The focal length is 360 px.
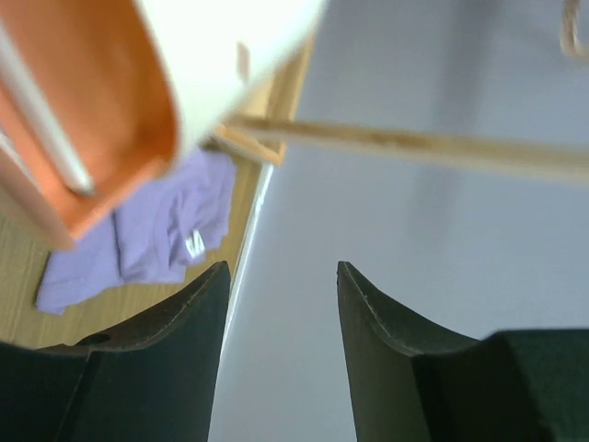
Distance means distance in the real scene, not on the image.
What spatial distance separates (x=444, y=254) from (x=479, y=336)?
11.5cm

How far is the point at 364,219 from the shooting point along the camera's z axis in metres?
0.566

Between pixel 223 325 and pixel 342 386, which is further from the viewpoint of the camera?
pixel 342 386

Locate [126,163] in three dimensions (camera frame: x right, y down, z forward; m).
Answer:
(-0.103, -0.036, 0.216)

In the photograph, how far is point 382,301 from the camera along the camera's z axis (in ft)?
0.326

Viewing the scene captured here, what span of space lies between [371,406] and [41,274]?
0.395 metres

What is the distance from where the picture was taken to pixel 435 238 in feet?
1.679

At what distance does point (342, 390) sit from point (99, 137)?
49.3 centimetres

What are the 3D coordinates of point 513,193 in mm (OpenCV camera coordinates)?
(285, -38, 473)

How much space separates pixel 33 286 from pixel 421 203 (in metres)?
0.487

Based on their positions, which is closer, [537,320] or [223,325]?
[223,325]

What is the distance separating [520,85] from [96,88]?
517mm

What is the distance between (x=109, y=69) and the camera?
0.200m

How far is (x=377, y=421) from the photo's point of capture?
7.7 cm

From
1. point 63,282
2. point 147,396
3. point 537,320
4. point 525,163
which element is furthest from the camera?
point 537,320

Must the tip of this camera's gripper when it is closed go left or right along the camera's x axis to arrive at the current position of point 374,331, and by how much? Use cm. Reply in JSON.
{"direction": "right", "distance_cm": 2.3}

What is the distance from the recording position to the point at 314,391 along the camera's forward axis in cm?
56.9

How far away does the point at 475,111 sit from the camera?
50.8 centimetres

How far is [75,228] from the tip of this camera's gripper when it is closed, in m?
0.113

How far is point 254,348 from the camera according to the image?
632 millimetres

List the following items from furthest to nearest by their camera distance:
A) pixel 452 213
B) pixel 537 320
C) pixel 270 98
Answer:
pixel 270 98, pixel 452 213, pixel 537 320

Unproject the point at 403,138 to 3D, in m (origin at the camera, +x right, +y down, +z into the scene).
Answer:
(0.101, -0.080, 0.342)

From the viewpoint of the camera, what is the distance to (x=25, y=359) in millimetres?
42

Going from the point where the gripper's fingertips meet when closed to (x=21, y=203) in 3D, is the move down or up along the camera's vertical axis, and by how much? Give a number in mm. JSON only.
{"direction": "up", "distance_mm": 26}

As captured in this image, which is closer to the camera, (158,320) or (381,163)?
(158,320)

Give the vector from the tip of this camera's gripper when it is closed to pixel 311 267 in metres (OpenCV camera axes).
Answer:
(0.030, 0.054, 0.451)

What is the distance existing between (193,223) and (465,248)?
0.368 metres
